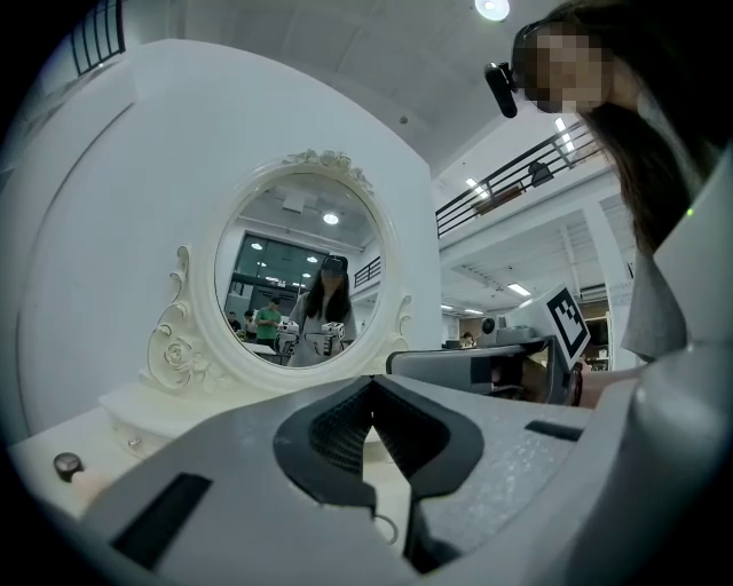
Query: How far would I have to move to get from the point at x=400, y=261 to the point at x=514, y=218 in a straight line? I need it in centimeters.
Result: 239.2 cm
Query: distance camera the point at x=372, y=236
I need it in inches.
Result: 22.2 in
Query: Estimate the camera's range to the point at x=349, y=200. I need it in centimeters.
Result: 55.1 cm
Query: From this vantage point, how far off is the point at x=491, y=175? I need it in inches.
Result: 86.2 in
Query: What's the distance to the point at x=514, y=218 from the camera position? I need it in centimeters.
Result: 178.4 cm
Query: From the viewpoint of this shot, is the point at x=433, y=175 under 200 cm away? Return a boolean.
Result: false
